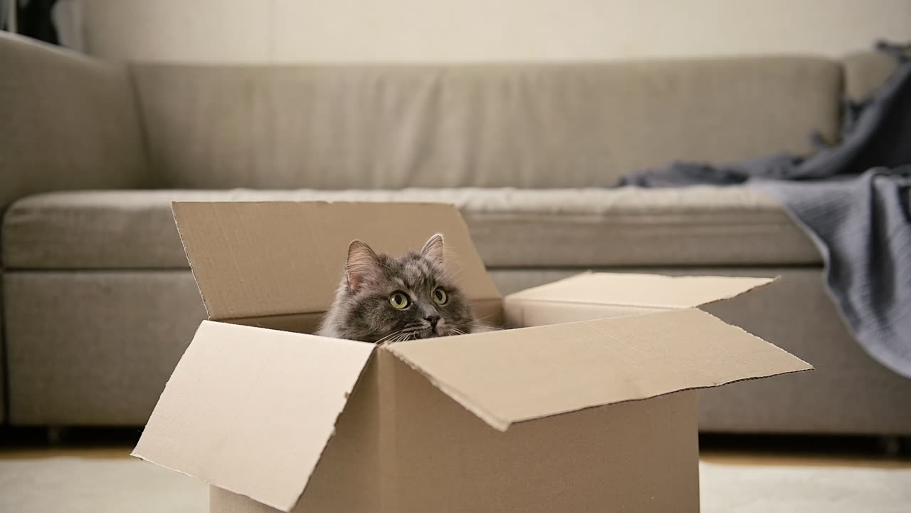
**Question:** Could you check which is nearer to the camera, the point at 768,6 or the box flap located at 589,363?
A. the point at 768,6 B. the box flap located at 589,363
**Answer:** B

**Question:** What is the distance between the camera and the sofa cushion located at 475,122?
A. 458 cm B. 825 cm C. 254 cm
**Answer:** C

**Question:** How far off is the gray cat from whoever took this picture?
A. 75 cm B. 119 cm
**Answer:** B

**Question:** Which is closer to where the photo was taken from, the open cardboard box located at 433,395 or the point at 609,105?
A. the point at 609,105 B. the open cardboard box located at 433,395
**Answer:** B

